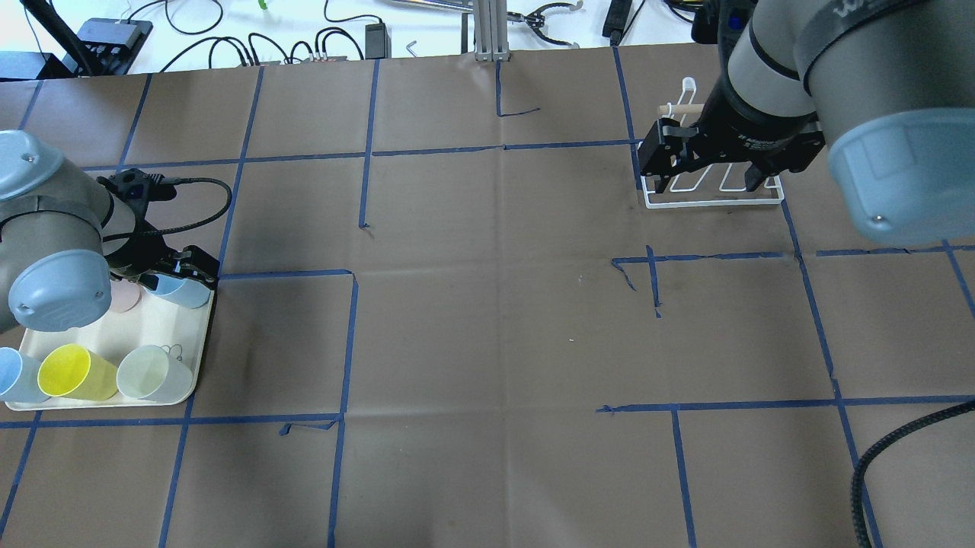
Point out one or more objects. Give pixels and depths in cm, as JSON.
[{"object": "yellow plastic cup", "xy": [68, 371], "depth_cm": 80.7}, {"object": "aluminium frame post", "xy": [490, 41], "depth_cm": 102.7}, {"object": "black power adapter", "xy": [377, 40], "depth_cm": 120.8}]
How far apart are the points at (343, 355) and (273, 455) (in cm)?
17.3
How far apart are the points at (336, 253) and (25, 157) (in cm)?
45.0
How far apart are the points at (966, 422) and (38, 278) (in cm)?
111.9
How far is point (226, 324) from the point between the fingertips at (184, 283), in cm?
10.5
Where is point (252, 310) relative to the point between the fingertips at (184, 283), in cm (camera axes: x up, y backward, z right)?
-4.5, -8.3, 6.4
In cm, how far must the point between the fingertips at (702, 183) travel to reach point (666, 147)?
11.7
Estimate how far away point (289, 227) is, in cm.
94.0
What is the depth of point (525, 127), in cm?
99.7
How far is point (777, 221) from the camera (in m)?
0.89
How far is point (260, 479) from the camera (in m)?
0.77
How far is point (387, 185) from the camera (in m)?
0.96
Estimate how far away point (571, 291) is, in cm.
86.0
